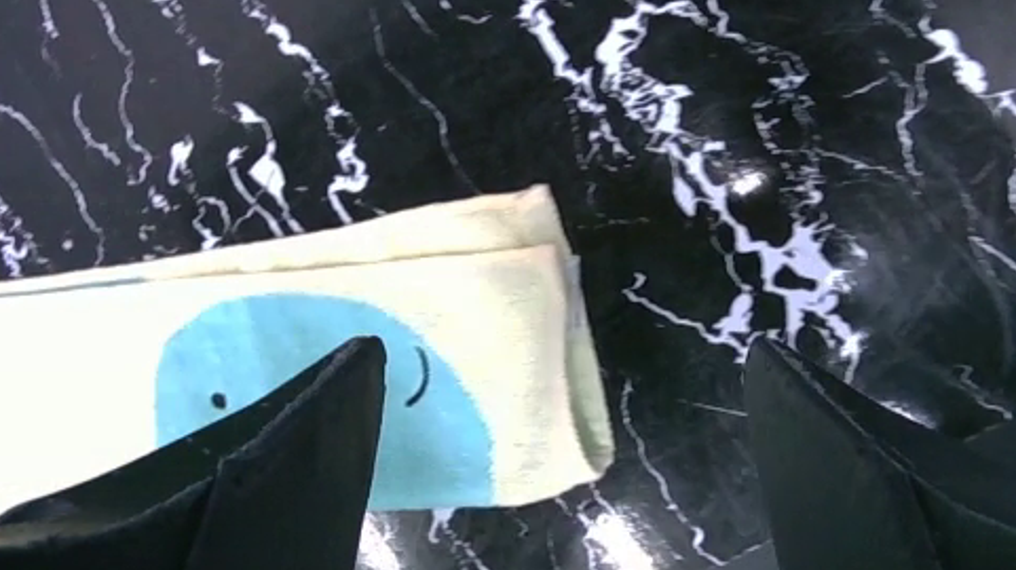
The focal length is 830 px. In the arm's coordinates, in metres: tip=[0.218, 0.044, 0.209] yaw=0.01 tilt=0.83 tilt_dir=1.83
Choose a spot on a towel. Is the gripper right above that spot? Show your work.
Towel: at (36, 383)
Spot straight below the gripper: (697, 266)
Offset right in the image ~ -0.337 m
Offset up in the image ~ -0.066 m
Image right, in the arm's axes = (cos(yaw), sin(yaw)) = (cos(0.01), sin(0.01)) = (1.000, 0.010)
Image up, in the arm's axes = (-sin(yaw), cos(yaw)) = (-0.010, 1.000)
Move = offset right * image right + offset up * image up = -0.337 * (1.000, 0.010) + (-0.066) * (-0.010, 1.000) = (-0.336, -0.069) m
New position = tip + move = (0.218, 0.044) + (-0.336, -0.069) = (-0.118, -0.025) m
Length of the move = sqrt((-0.336)**2 + (-0.069)**2) = 0.343 m
Lined up (within 0.02 m)? 0.343 >= 0.02, so no
